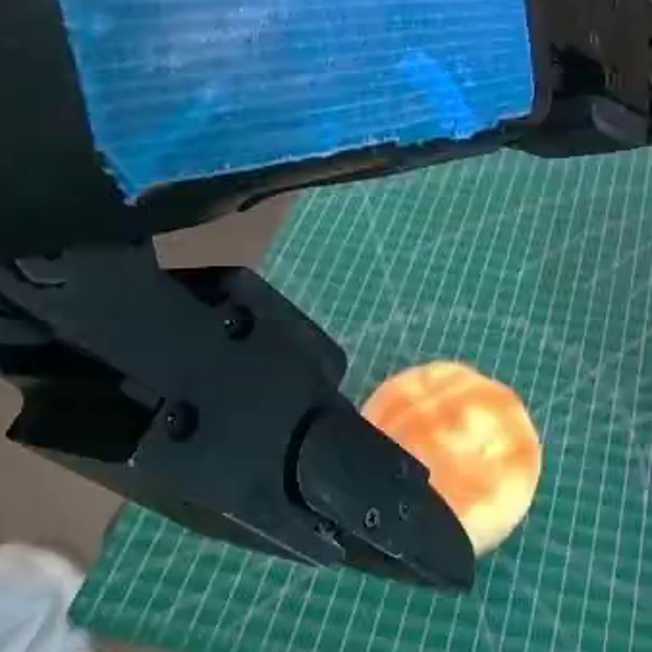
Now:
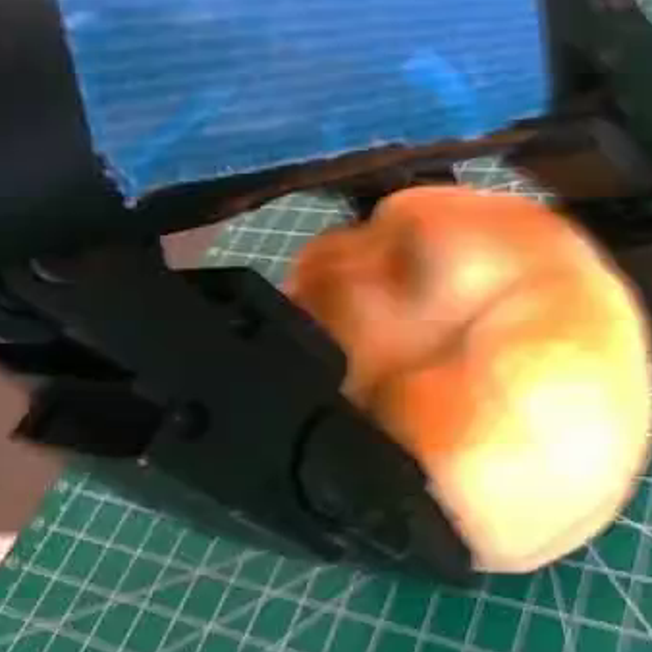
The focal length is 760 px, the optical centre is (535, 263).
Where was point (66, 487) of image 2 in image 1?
hidden
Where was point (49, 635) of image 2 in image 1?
[164, 570]
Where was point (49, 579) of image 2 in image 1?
[155, 539]
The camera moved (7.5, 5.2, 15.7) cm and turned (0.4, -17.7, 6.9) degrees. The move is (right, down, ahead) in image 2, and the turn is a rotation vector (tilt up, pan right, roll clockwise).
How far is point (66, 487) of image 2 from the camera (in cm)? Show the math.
Same point in image 1: hidden, so can't triangulate
Depth by eye ≈ 19.2 cm
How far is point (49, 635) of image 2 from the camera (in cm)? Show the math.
Same point in image 1: (164, 570)
Lens distortion: too large to triangulate
Depth by eye ≈ 16.7 cm
